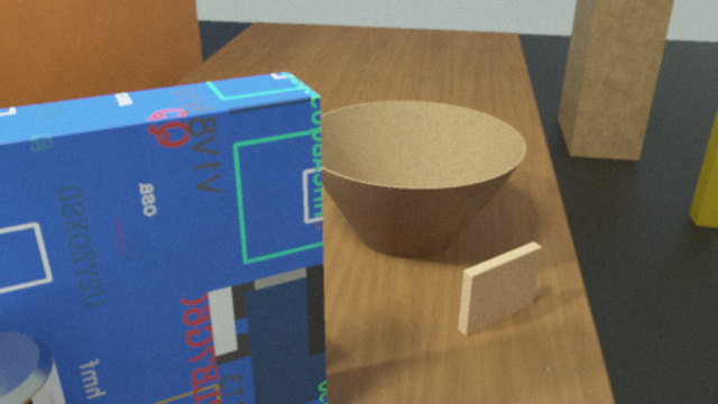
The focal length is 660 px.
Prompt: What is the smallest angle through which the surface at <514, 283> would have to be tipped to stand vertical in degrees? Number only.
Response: 0

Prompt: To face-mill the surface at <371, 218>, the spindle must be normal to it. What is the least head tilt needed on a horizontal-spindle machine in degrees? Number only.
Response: 30

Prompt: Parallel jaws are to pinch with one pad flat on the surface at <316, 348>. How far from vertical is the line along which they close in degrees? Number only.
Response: 90

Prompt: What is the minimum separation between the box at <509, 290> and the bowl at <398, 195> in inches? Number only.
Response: 2.0

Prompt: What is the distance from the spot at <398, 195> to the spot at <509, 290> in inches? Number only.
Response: 4.2

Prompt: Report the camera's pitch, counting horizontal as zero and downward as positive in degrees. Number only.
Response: 28

